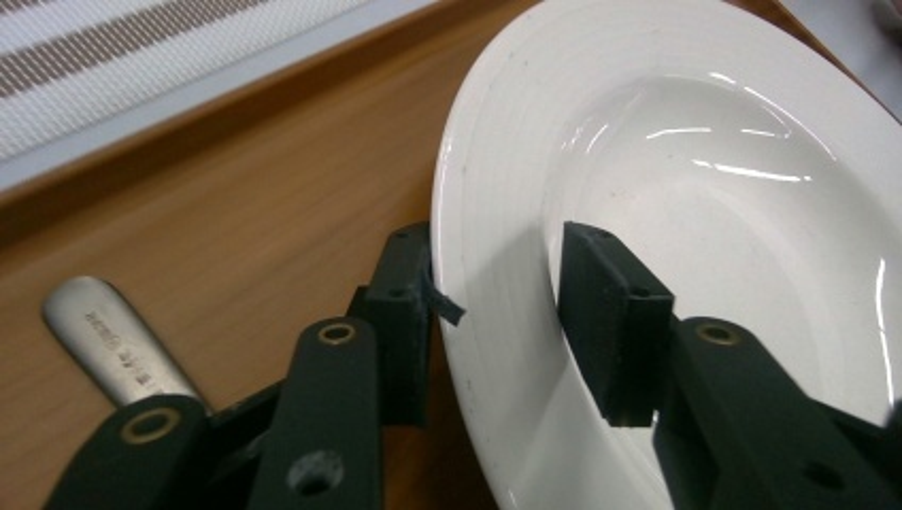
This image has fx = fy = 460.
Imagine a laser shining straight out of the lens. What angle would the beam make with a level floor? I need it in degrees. 61
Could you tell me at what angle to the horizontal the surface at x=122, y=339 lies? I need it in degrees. 2
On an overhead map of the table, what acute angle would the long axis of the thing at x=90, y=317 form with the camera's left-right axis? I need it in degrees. 45
